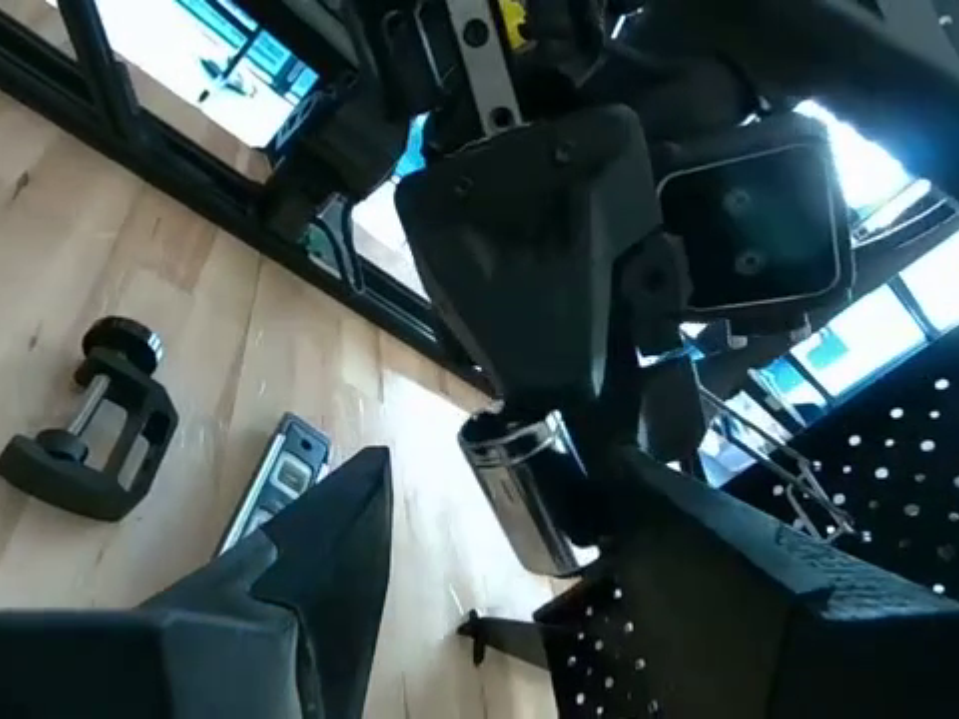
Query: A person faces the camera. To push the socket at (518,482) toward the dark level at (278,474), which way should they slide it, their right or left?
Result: right
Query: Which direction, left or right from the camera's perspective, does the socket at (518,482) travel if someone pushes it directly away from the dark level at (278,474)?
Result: right
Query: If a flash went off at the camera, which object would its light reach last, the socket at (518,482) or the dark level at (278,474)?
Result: the dark level
